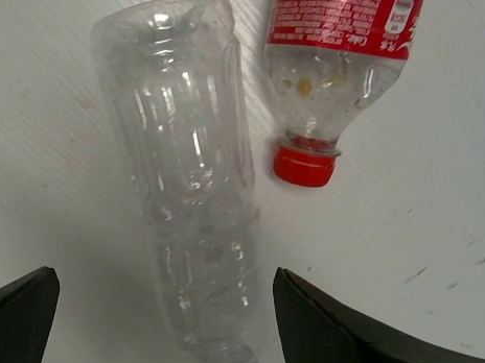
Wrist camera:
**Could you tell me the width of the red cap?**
1.5 centimeters

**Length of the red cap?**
2.8 centimeters

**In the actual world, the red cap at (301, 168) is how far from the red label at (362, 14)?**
6.9 centimeters

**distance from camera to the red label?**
15.7 centimeters

